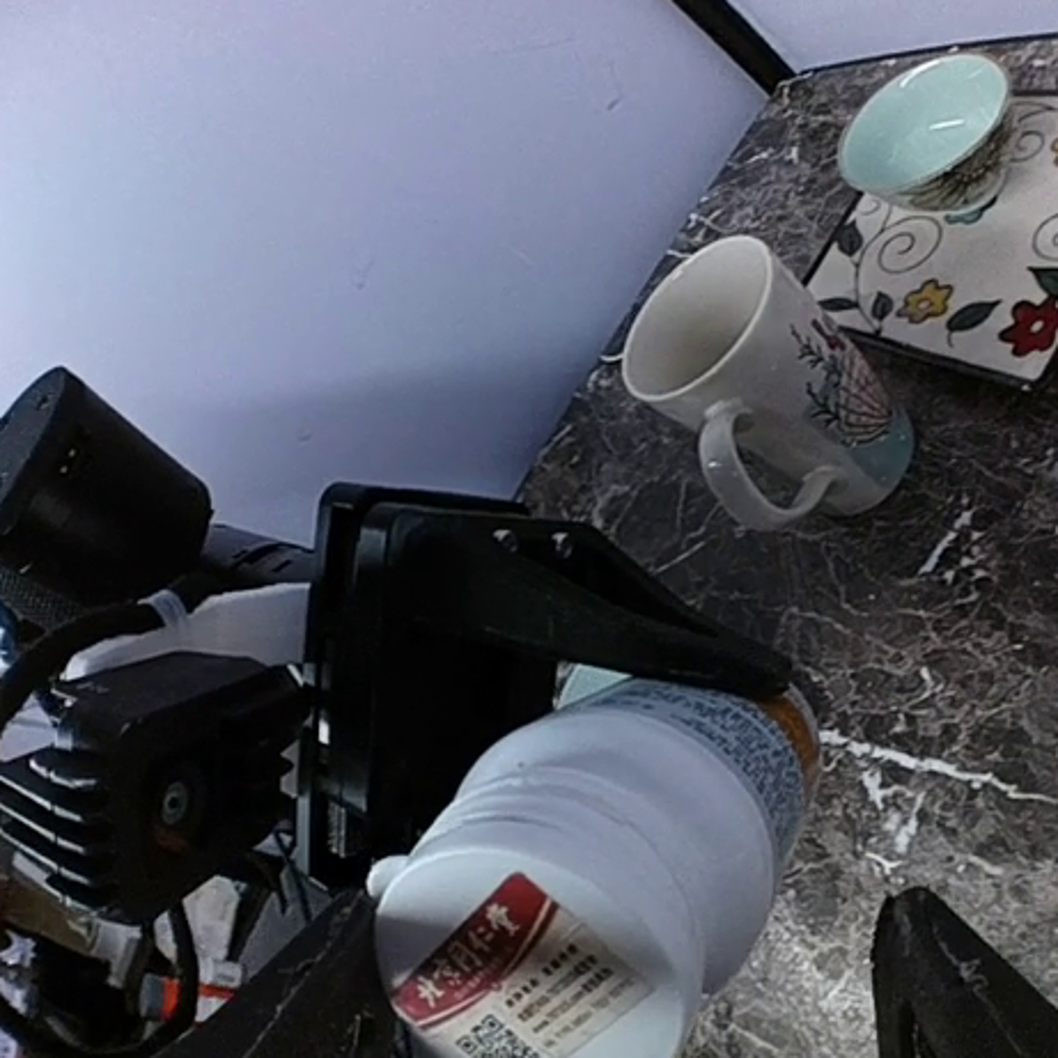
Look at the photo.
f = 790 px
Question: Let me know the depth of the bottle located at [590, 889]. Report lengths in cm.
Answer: Roughly 8 centimeters

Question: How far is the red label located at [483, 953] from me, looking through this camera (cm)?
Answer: Roughly 8 centimeters

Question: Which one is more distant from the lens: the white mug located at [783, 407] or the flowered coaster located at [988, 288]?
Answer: The flowered coaster

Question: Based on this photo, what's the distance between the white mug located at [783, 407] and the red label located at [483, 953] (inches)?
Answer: Roughly 11 inches

